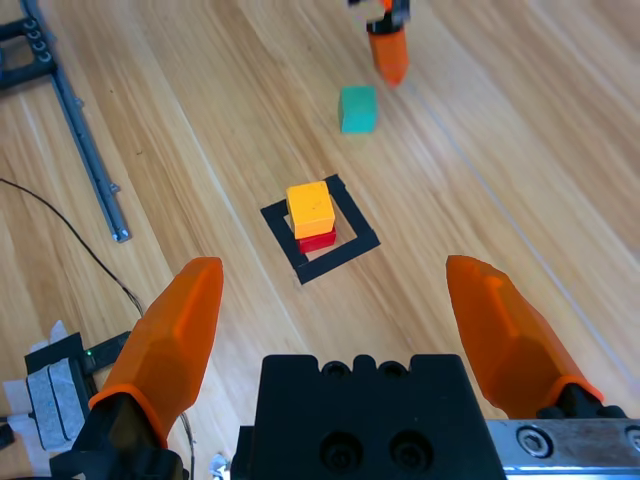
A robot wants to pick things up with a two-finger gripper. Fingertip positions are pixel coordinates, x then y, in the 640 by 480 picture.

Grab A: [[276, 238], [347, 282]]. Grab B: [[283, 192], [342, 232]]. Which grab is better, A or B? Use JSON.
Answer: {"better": "B", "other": "slips"}

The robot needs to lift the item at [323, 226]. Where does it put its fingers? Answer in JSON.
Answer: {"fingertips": [[280, 222], [338, 210]]}

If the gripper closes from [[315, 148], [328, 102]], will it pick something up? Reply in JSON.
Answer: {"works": false, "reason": "slips"}

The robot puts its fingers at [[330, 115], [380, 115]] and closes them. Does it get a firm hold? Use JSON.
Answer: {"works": true}

